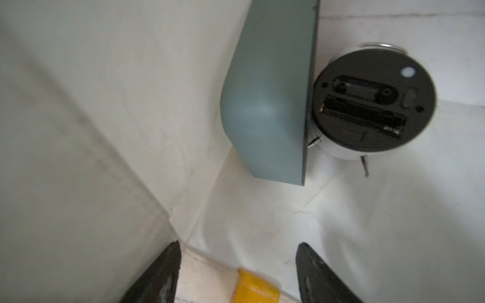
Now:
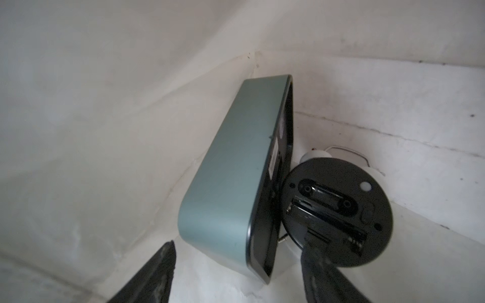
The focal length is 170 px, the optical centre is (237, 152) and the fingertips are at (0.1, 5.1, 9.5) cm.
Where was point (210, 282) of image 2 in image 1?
[256, 202]
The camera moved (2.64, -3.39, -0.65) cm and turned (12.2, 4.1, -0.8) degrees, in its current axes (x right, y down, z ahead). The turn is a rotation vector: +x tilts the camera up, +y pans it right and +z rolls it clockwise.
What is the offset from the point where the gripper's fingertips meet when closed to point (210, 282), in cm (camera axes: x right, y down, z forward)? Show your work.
In image 1: (256, 202)
Lens distortion: small, but non-square pixels can throw off triangulation
Depth ≈ 16.0 cm
Right of the camera ≈ -2.5 cm
Down from the camera ≈ 11.4 cm
From the fingertips = (right, down, depth) - fingertips = (-2.5, 11.4, 16.0) - (0.1, 5.1, 9.5) = (-2.6, 6.3, 6.5) cm
Would closing now pinch that exact spot? no
